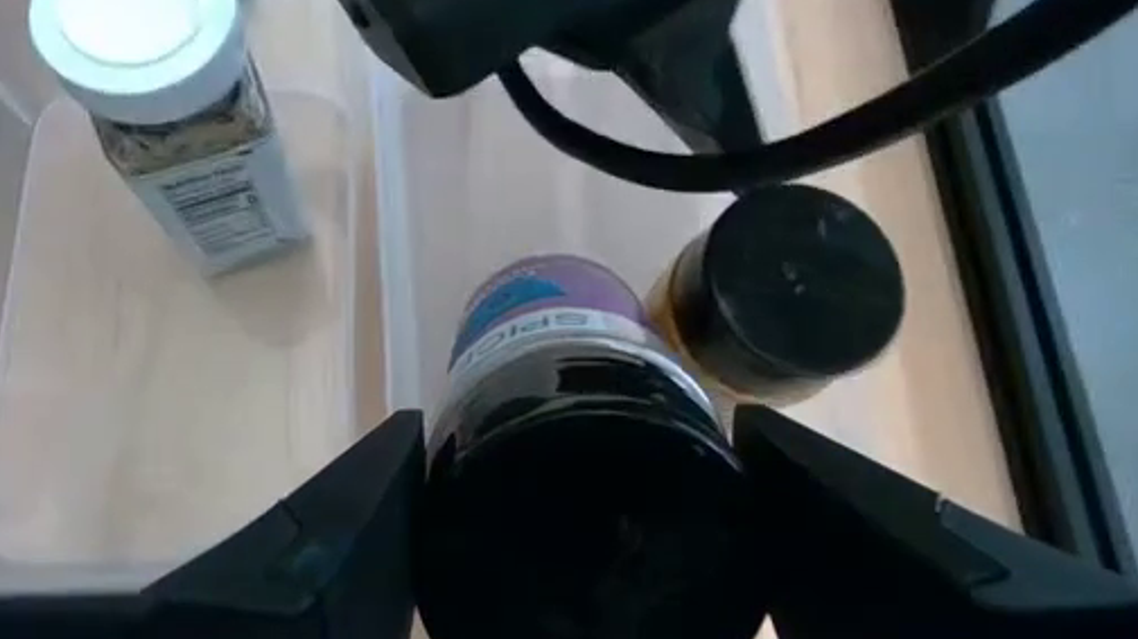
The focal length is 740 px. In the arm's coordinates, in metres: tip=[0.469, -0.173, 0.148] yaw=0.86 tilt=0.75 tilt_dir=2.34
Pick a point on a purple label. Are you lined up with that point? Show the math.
Purple label: at (554, 281)
Going straight down, the gripper lands at: (567, 450)
Error right in the picture ~ -0.001 m
Error up in the picture ~ 0.031 m
Picture right, in the arm's axes = (cos(yaw), sin(yaw)) = (cos(0.86), sin(0.86)) = (0.652, 0.758)
Picture up, in the arm's axes = (-sin(yaw), cos(yaw)) = (-0.758, 0.652)
Move = error right * picture right + error up * picture up = -0.001 * (0.652, 0.758) + 0.031 * (-0.758, 0.652) = (-0.024, 0.019) m
New position = tip + move = (0.469, -0.173) + (-0.024, 0.019) = (0.445, -0.154) m
Length of the move = sqrt((-0.024)**2 + 0.019**2) = 0.031 m
Lined up (within 0.02 m)? 0.031 >= 0.02, so no
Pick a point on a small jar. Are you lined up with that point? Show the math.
Small jar: at (775, 301)
Going straight down, the gripper lands at: (567, 450)
Error right in the picture ~ 0.052 m
Error up in the picture ~ 0.041 m
Picture right, in the arm's axes = (cos(yaw), sin(yaw)) = (cos(0.86), sin(0.86)) = (0.652, 0.758)
Picture up, in the arm's axes = (-sin(yaw), cos(yaw)) = (-0.758, 0.652)
Move = error right * picture right + error up * picture up = 0.052 * (0.652, 0.758) + 0.041 * (-0.758, 0.652) = (0.003, 0.066) m
New position = tip + move = (0.469, -0.173) + (0.003, 0.066) = (0.472, -0.107) m
Length of the move = sqrt(0.003**2 + 0.066**2) = 0.066 m
Lined up (within 0.02 m)? 0.066 >= 0.02, so no
